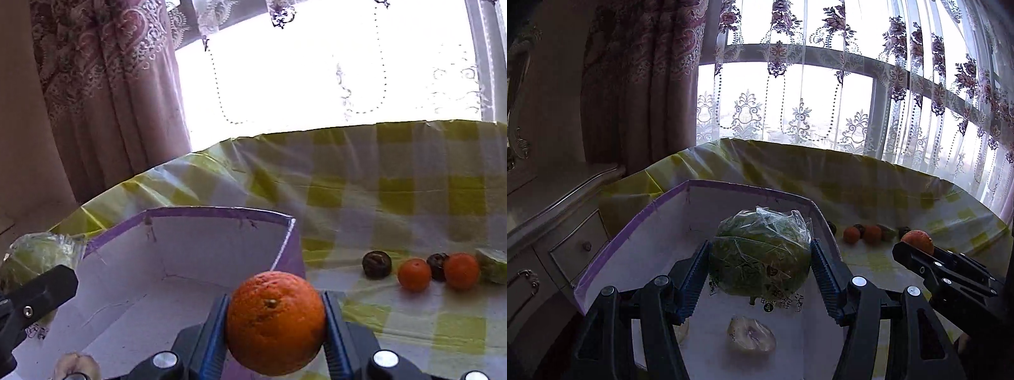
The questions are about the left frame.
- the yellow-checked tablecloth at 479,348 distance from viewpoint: 24 cm
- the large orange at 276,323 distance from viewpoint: 10 cm
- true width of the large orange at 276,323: 3 cm
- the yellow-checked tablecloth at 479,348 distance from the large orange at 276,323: 27 cm
